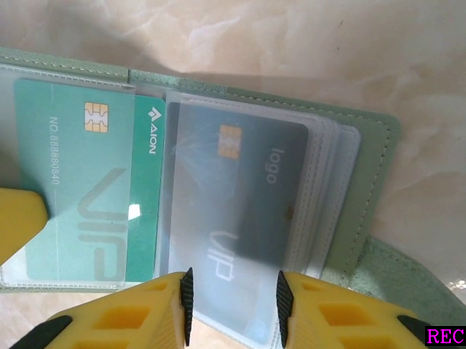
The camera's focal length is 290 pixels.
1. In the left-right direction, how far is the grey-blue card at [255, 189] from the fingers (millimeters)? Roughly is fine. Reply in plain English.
Roughly 7 millimetres to the right.
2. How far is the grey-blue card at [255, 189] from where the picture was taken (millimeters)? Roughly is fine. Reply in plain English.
Estimated at 100 millimetres.
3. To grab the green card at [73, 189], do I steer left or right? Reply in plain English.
Hmm, left.
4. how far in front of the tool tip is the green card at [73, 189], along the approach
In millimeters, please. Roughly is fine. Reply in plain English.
About 35 millimetres.
